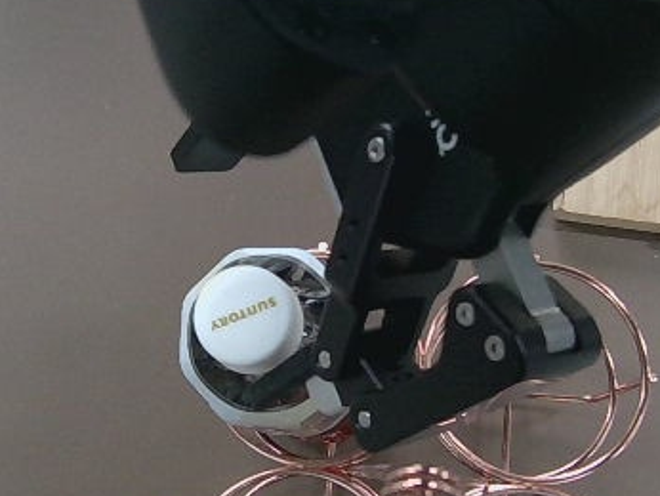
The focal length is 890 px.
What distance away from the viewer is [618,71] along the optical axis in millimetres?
149

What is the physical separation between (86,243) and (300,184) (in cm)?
12.1

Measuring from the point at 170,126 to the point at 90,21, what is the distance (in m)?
0.079

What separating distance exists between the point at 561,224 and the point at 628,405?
0.342 ft

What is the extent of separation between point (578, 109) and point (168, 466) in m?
0.352

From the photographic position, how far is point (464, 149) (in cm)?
19.0

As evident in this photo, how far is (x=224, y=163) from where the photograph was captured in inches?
10.36

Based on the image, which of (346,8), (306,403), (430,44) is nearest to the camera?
(346,8)

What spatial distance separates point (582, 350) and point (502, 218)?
3.9cm

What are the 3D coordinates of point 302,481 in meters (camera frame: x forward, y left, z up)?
(0.454, 0.014, -0.121)

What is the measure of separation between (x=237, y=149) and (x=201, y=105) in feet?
0.033

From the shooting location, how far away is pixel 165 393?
18.28 inches

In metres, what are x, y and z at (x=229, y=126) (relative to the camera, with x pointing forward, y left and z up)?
(0.129, 0.014, 0.018)

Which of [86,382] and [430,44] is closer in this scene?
[430,44]

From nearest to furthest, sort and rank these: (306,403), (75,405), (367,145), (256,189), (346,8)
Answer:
(346,8), (367,145), (306,403), (75,405), (256,189)

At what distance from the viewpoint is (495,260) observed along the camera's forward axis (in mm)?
205

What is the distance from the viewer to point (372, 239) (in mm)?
221

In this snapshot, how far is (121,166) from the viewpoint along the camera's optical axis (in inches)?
19.45

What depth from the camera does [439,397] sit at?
0.752 feet

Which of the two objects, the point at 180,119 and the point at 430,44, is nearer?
the point at 430,44

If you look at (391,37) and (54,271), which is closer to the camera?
(391,37)

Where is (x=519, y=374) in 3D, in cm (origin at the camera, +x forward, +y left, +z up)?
(20.4, -4.4, -2.9)

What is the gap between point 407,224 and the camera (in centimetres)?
21.3
